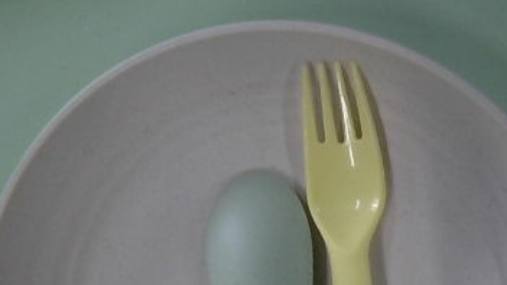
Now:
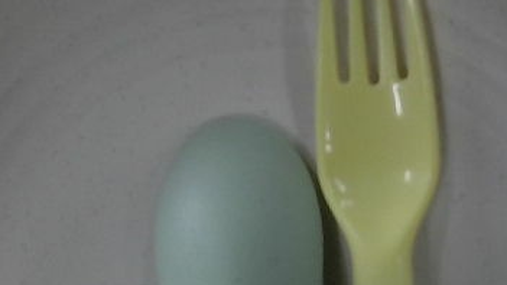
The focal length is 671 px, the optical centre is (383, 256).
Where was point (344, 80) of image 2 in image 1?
[322, 141]
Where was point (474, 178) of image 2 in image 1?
[413, 200]
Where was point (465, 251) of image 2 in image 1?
[411, 249]
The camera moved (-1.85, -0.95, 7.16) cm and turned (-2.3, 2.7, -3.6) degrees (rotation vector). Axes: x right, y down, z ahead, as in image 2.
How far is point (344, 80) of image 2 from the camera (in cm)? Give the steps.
Same point in image 1: (322, 141)
Lens distortion: small
Without the rotation = (322, 141) rotated by (2.3, -2.7, 3.6) degrees = (298, 108)
Disparity in x = 298 - 344 = -46 px
Pixels from centre = 298 - 383 = -85 px
Depth = (focal length * move right - pixels from centre * move ahead) / disparity = (671 * (-1.85) - (-85) * 7.16) / (-46) = (-1241.35 - (-608.6)) / (-46) = -632.75 / (-46) = 13.8 cm
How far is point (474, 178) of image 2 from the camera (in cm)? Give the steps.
Same point in image 1: (413, 200)
Lens distortion: small
Without the rotation = (413, 200) rotated by (2.3, -2.7, 3.6) degrees = (386, 174)
Disparity in x = 386 - 474 = -88 px
Pixels from centre = 386 - 383 = 3 px
Depth = (focal length * move right - pixels from centre * move ahead) / disparity = (671 * (-1.85) - 3 * 7.16) / (-88) = (-1241.35 - 21.48) / (-88) = -1262.83 / (-88) = 14.4 cm
